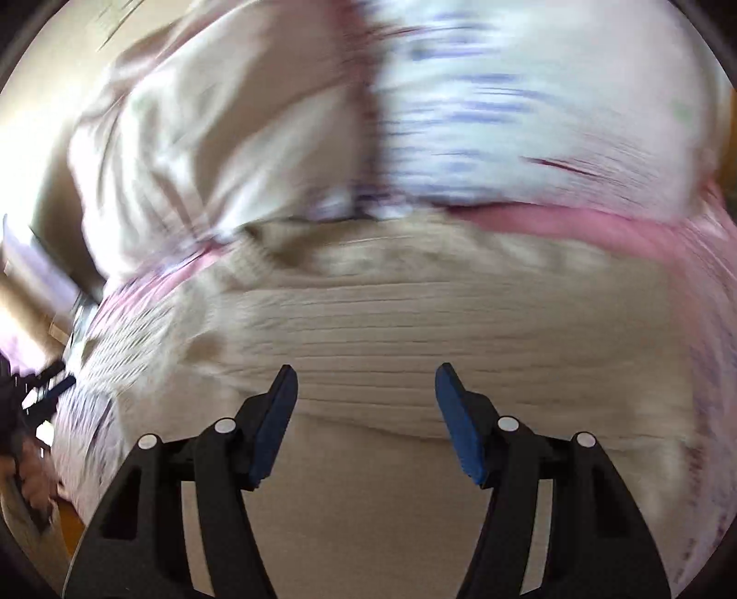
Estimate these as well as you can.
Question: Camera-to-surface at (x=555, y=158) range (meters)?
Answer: 0.157

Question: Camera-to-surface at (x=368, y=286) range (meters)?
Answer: 0.198

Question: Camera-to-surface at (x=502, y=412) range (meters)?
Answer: 0.124

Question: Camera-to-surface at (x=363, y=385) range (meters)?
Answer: 0.156

